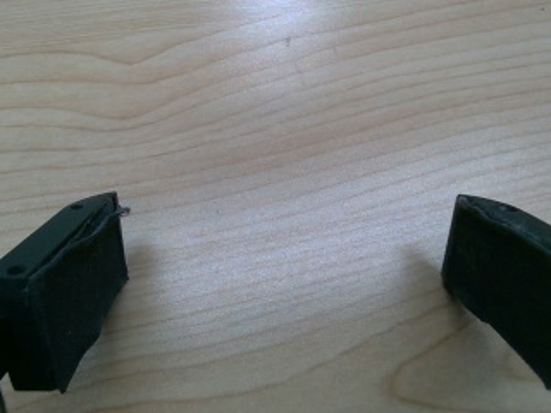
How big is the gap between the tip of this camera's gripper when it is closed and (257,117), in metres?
0.04

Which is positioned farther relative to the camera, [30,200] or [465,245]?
[30,200]

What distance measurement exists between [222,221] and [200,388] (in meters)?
0.04

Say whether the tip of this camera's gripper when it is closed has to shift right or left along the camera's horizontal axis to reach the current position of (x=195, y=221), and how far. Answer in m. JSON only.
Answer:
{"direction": "left", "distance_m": 0.024}

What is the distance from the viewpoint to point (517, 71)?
143 millimetres

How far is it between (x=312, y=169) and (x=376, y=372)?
0.197 ft

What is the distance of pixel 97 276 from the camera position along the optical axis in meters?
0.07

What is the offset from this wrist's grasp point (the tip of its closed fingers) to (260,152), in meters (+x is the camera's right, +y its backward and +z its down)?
(-0.005, -0.007, -0.025)

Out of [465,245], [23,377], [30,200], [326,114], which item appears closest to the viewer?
[23,377]

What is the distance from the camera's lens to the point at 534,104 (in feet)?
0.45

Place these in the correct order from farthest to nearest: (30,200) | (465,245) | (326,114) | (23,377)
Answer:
(326,114) → (30,200) → (465,245) → (23,377)

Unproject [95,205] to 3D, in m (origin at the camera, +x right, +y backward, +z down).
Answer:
(-0.039, -0.079, 0.000)

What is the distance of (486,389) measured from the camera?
9.5 centimetres

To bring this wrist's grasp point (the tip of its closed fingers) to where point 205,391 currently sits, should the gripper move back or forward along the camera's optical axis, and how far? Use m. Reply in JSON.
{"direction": "back", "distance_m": 0.024}

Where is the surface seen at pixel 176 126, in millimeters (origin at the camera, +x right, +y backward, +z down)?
(-34, -124, -27)

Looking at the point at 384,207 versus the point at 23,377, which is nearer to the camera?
the point at 23,377

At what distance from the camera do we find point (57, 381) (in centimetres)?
6.0

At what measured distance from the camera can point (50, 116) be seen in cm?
12.3

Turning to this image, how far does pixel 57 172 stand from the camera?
0.373 feet

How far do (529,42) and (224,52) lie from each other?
116mm

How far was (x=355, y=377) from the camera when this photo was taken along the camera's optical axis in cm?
9.4

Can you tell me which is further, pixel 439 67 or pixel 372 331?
pixel 439 67

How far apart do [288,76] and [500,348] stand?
0.10m

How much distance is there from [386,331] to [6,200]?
117 millimetres

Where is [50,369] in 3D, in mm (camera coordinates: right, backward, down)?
(-38, -59, 27)

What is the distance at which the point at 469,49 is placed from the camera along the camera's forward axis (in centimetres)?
14.7

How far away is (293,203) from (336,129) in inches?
1.25
